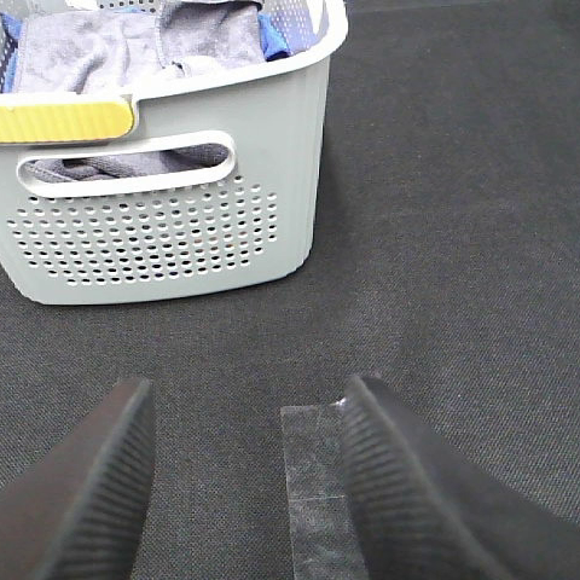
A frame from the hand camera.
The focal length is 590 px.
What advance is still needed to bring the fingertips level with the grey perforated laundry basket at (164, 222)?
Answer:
260 mm.
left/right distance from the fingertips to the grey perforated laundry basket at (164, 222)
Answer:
Left by 47 mm.
